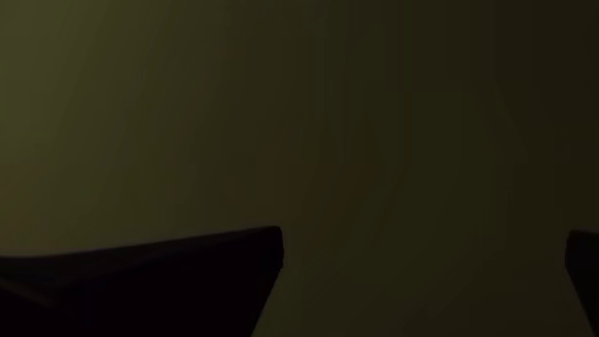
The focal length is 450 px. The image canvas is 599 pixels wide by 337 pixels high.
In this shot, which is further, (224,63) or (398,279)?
(224,63)

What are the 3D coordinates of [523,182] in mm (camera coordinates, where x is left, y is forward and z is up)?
(-296, 552, -22)

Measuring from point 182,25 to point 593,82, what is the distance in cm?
66.4

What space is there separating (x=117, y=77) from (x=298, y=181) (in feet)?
1.34

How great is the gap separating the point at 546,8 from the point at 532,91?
12.9 centimetres

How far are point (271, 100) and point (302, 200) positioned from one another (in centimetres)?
15.5

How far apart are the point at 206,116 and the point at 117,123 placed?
19.6 centimetres

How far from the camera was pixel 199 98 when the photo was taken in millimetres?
721

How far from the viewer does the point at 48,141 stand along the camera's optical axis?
0.85 m

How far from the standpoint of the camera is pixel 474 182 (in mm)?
574

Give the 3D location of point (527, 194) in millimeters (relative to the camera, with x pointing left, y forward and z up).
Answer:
(-300, 550, -39)

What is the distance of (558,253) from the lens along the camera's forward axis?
0.53 metres

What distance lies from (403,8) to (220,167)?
366 mm

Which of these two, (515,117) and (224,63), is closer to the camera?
(515,117)

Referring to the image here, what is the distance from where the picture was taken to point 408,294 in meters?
0.60

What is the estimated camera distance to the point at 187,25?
2.426 feet

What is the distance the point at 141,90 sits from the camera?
0.76 metres

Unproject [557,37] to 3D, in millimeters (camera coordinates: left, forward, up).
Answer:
(-356, 540, 184)

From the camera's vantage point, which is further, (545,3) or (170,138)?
(170,138)

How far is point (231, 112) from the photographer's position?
0.70 metres

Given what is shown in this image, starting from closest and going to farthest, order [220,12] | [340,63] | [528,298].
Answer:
1. [528,298]
2. [340,63]
3. [220,12]

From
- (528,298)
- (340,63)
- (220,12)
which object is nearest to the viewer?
(528,298)

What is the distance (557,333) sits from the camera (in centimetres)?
52.3
